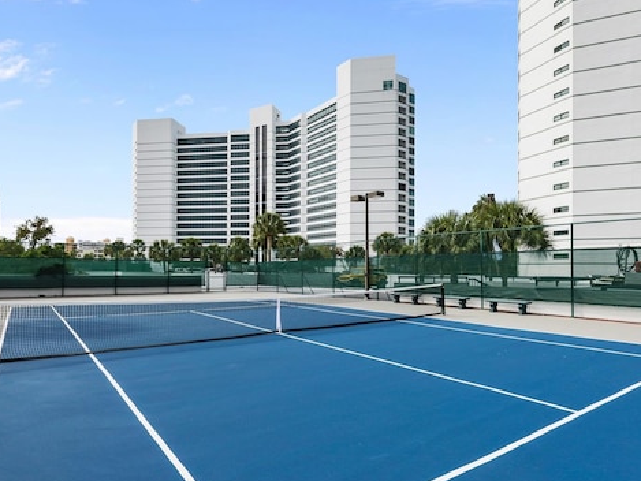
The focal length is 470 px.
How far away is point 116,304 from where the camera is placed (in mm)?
22818

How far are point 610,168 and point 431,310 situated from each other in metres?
49.6

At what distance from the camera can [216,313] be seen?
19.1m

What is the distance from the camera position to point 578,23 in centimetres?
6020

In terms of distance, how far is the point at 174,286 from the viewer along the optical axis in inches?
1309

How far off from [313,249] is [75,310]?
41289mm

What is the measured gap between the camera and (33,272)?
27955mm

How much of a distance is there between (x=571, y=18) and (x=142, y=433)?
233ft

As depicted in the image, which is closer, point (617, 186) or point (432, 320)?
point (432, 320)

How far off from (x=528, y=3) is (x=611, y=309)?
6676cm

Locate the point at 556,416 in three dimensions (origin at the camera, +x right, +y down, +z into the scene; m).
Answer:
(3.17, 2.37, 6.41)

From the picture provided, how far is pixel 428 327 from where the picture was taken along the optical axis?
50.3 ft

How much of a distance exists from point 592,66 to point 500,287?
5215 cm

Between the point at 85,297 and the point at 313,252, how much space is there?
109 ft

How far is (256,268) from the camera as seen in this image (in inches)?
1523

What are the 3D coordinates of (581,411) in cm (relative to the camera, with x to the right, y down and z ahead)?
(360, 238, 660)

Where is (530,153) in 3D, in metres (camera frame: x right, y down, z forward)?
(29.59, -12.19, 67.61)

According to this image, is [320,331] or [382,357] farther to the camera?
[320,331]

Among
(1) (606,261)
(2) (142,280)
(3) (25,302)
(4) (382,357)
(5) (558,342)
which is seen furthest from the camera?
(2) (142,280)

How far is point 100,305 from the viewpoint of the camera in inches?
860

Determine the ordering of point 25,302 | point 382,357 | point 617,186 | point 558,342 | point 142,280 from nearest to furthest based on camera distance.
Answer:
point 382,357, point 558,342, point 25,302, point 142,280, point 617,186

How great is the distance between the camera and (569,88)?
60889mm

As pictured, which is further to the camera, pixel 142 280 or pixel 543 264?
pixel 142 280
